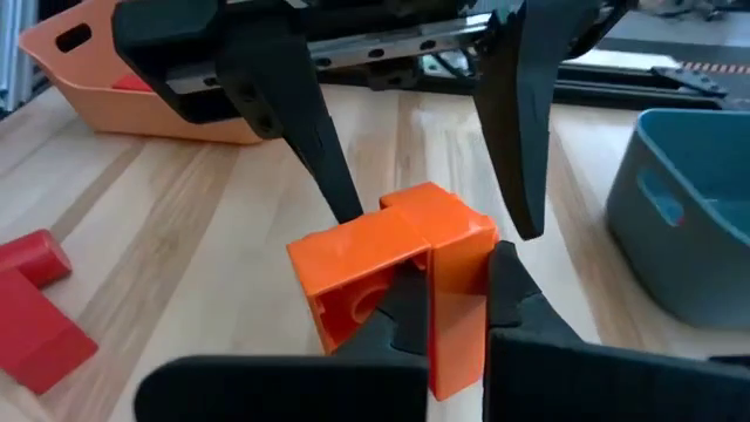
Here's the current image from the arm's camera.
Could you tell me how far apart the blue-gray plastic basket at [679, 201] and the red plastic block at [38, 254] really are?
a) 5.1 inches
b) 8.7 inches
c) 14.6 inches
c) 14.6 inches
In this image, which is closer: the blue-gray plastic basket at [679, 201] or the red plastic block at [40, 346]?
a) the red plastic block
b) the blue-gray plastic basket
a) the red plastic block
